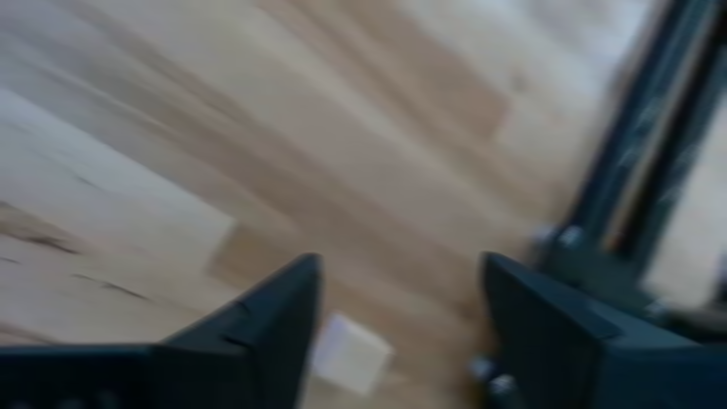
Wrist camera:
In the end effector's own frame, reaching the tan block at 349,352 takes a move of 25 millimeters to the left, 116 millimeters down and 93 millimeters forward.
